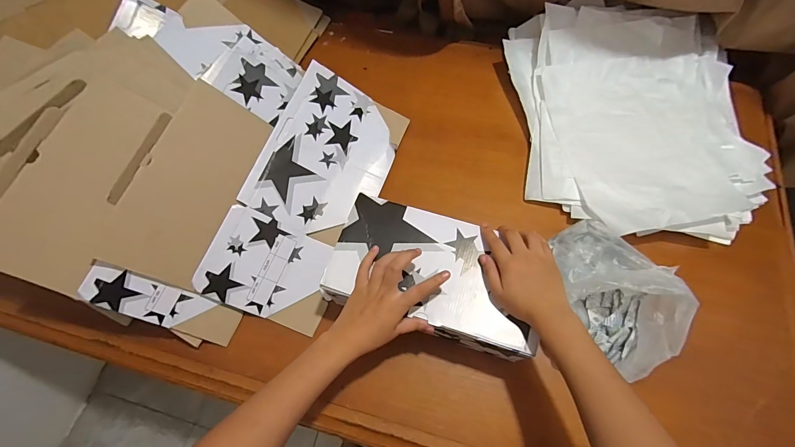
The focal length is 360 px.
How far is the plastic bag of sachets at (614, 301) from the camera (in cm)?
49.7
